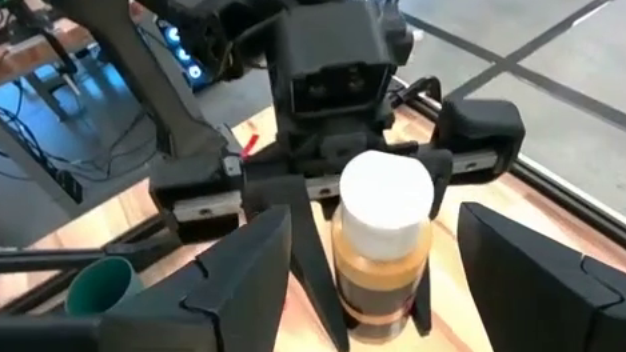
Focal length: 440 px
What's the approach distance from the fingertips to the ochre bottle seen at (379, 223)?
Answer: 0.9 centimeters.
